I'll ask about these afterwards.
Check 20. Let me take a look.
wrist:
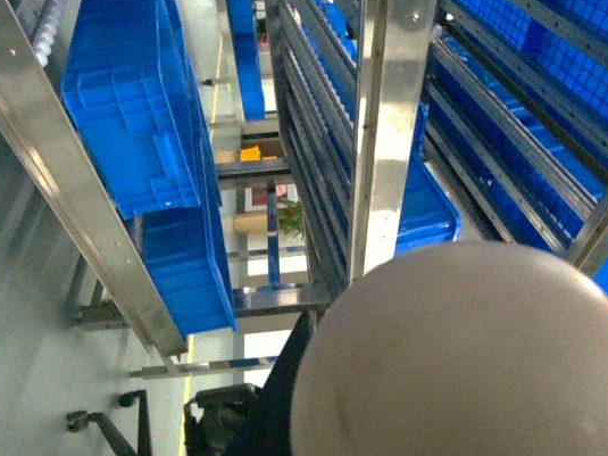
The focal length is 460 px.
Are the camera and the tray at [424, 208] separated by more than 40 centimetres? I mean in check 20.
Yes
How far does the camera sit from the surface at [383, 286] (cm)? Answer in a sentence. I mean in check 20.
The surface at [383, 286] lies at roughly 10.6 centimetres from the camera.
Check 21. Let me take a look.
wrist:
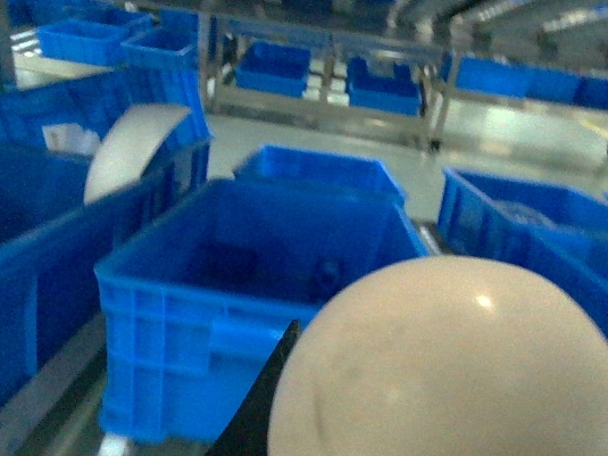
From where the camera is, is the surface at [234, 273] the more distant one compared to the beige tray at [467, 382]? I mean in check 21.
Yes
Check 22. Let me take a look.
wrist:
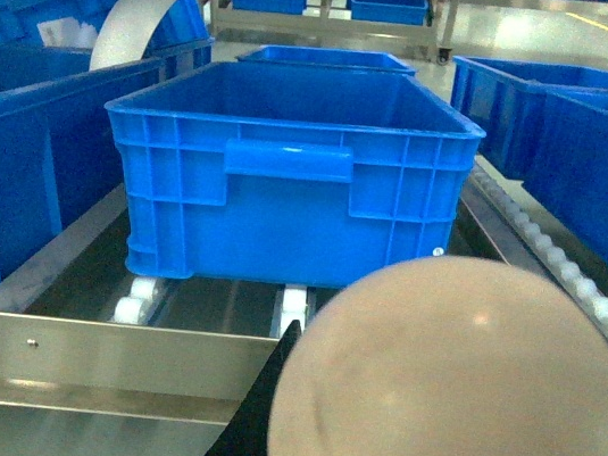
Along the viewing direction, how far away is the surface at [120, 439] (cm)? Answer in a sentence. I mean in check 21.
In camera coordinates, the surface at [120, 439] has a depth of 43.4 centimetres.
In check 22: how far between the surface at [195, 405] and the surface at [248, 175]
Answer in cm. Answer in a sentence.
The surface at [248, 175] lies at a distance from the surface at [195, 405] of about 19.4 centimetres.
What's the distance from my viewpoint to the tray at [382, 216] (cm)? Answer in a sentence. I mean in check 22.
The distance between the lens and the tray at [382, 216] is 39.5 centimetres.
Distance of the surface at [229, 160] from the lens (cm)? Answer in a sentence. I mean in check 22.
Measured from the camera, the surface at [229, 160] is 37.1 centimetres away.
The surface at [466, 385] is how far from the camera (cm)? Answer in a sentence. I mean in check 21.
The surface at [466, 385] sits 7.2 centimetres from the camera.
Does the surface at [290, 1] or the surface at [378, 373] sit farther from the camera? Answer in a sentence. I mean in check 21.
Between the surface at [290, 1] and the surface at [378, 373], the more distant from the lens is the surface at [290, 1].
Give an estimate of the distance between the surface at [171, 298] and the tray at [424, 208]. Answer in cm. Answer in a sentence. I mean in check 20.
A string stretched from the surface at [171, 298] to the tray at [424, 208] would measure 67.6 centimetres.
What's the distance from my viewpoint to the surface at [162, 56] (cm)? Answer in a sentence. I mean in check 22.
The camera sees the surface at [162, 56] at a depth of 78.3 centimetres.
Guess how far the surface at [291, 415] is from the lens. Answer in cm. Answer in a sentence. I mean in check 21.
The z-distance from the camera to the surface at [291, 415] is 7.9 centimetres.
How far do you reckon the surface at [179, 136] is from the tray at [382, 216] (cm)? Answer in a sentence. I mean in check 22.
The real-world distance between the surface at [179, 136] and the tray at [382, 216] is approximately 18.2 centimetres.
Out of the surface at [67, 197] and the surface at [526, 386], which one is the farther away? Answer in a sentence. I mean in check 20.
Seen from the camera, of the surface at [67, 197] and the surface at [526, 386] the further one is the surface at [67, 197].
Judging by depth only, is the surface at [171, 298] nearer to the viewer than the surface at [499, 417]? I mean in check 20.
No
